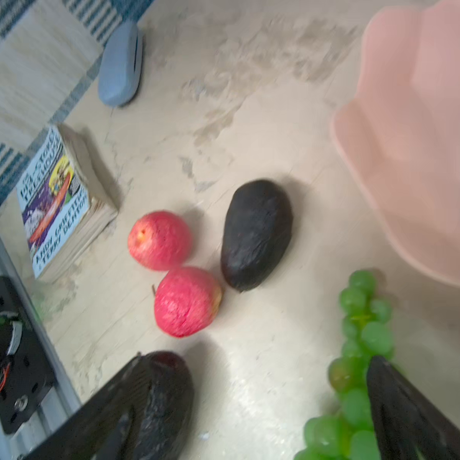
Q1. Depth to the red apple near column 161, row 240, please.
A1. It's roughly 0.237 m from the lens.

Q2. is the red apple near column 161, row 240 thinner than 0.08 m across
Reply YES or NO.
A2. YES

